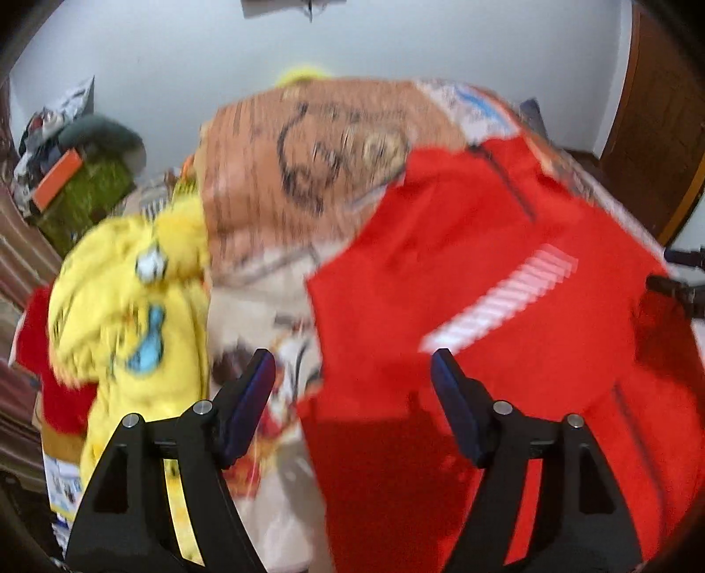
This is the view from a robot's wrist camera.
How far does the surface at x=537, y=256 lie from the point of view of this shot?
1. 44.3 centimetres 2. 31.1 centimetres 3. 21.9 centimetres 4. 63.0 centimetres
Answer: 3.
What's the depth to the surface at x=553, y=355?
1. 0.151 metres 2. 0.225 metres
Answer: 1.
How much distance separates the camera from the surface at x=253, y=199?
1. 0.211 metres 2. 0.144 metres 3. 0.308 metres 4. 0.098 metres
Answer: 3.
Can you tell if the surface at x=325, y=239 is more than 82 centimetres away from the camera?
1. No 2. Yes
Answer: 1.
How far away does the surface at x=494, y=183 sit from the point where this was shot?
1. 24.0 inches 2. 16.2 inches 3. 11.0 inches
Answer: 3.
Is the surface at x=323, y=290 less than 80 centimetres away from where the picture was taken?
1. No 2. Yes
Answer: 2.
